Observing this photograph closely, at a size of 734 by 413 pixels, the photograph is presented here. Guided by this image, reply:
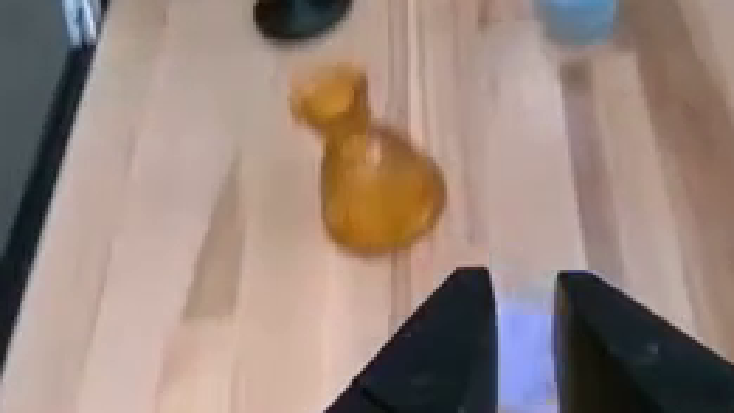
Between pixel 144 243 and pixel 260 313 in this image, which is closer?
pixel 260 313

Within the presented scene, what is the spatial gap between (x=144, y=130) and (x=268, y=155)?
9.8 centimetres

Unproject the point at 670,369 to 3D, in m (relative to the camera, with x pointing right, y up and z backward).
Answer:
(0.026, -0.014, -0.076)

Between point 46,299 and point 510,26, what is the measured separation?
0.314 metres

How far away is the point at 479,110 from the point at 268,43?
168mm

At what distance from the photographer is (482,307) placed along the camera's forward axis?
0.094 meters

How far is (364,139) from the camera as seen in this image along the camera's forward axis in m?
0.457

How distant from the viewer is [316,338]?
1.522 ft

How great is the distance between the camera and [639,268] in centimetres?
42.6

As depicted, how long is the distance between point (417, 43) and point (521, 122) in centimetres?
9.9

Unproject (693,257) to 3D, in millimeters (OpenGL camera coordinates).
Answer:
(155, -24, -420)

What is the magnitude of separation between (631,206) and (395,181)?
12.0 centimetres

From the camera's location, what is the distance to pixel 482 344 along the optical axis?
83 mm

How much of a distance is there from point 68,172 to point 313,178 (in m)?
0.172

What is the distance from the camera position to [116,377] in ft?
1.612

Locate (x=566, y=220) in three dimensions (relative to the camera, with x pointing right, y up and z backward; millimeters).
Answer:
(102, -7, -455)

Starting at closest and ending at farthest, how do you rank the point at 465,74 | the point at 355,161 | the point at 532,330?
1. the point at 532,330
2. the point at 355,161
3. the point at 465,74

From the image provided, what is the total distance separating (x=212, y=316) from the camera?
0.494 m

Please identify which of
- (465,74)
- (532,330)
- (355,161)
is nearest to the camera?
(532,330)

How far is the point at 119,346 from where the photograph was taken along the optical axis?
0.502m

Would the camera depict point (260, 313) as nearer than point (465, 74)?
Yes

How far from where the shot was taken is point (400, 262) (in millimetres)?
474
